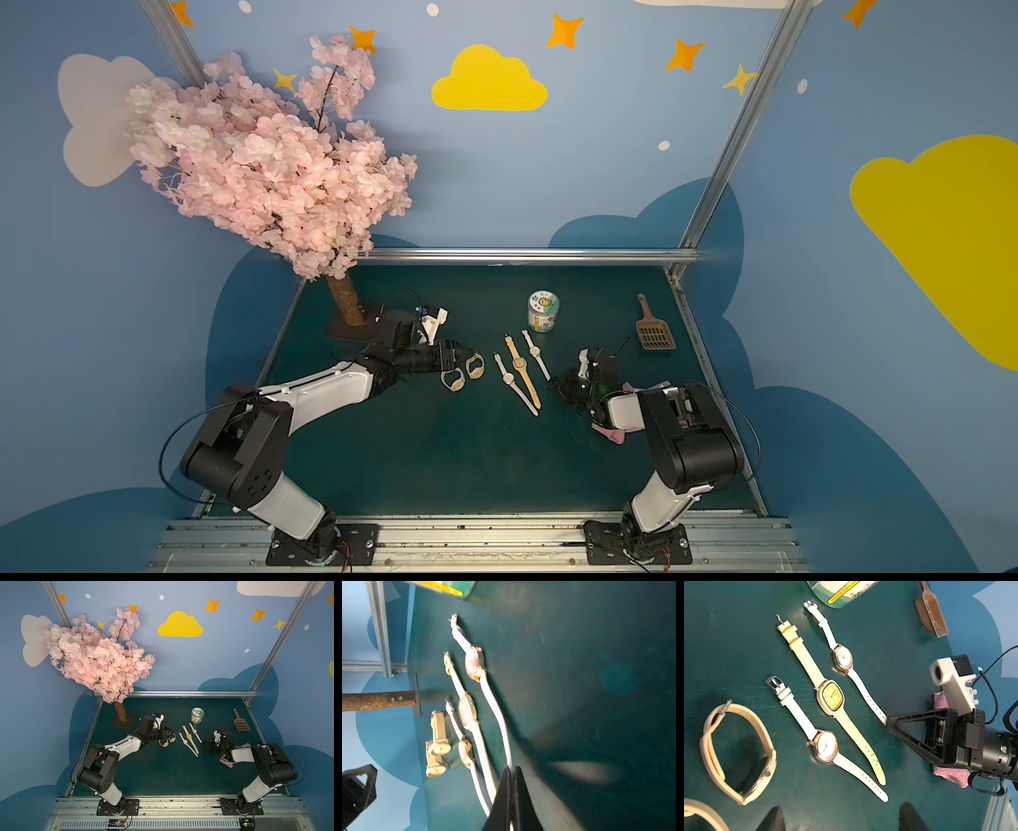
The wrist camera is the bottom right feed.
**Does reaching the looped watches at (745, 753) mean moving the hand left or right?**
In the photo, the looped watches at (745, 753) is found to the left of the gripper.

**What is the projected distance from the fingertips to the looped watches at (745, 753) along the approach direction?**
The axial distance from the jaws to the looped watches at (745, 753) is 80mm.

